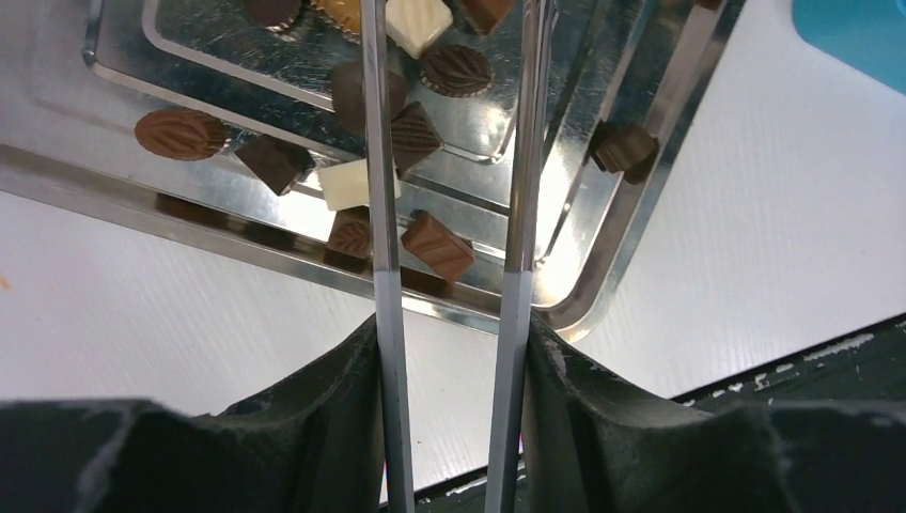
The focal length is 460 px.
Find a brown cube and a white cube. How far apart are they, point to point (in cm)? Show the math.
Brown cube: pixel (432, 243), depth: about 23.3 cm
White cube: pixel (344, 179), depth: about 21.8 cm
Offset in the image plane: about 5.0 cm
Depth offset = 23.3 - 21.8 = 1.5 cm
Distance = sqrt(offset in the image plane^2 + depth offset^2) = sqrt(5.0^2 + 1.5^2) = 5.2 cm
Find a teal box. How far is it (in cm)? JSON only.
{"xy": [854, 29], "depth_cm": 21.9}
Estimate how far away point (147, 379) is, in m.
0.25
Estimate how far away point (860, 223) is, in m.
0.28
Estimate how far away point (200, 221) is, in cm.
22.7
